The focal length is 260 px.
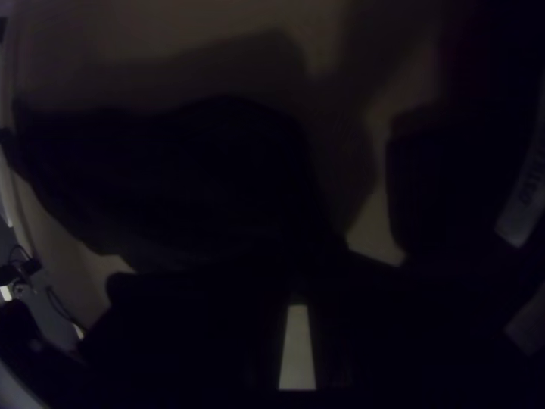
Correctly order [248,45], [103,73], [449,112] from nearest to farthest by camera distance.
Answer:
[449,112] → [248,45] → [103,73]

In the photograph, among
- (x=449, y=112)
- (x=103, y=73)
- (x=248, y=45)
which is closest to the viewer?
(x=449, y=112)

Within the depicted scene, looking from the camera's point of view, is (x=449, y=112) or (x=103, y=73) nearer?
(x=449, y=112)

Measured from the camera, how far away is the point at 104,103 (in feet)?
0.585

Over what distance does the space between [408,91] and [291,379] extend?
0.274m

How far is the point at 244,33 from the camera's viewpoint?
124mm

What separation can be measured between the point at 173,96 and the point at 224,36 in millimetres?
52

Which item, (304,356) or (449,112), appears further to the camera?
(304,356)

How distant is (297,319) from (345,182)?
11.4cm

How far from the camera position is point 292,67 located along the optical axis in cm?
12.4

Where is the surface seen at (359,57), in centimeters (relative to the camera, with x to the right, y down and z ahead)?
(4.3, -7.4, 11.1)

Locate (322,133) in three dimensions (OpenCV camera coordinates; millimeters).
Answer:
(26, -37, 132)

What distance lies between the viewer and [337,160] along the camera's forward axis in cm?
13.4

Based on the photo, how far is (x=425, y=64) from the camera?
0.100m

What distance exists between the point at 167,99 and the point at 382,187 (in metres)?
0.147

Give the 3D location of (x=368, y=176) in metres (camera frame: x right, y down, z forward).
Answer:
(0.051, -0.014, 0.132)

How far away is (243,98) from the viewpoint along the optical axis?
5.46 inches

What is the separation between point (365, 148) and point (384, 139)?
11mm

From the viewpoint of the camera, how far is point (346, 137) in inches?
5.06

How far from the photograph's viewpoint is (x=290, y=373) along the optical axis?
8.75 inches

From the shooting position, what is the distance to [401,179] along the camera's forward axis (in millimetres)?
124

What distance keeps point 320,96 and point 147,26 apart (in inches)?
5.51

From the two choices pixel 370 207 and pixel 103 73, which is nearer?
pixel 370 207
